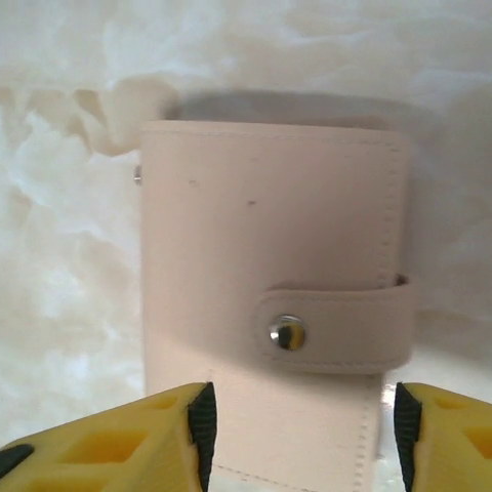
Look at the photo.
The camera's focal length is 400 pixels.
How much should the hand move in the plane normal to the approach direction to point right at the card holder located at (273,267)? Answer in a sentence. You'd go 8 mm to the left and 23 mm up.
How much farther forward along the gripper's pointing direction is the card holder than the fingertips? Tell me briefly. 23 mm forward.
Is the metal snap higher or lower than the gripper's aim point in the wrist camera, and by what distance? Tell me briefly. Approximately 8 mm up.
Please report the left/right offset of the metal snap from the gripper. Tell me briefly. Maybe 5 mm to the left.
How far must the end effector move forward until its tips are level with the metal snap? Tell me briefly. About 16 mm, forward only.
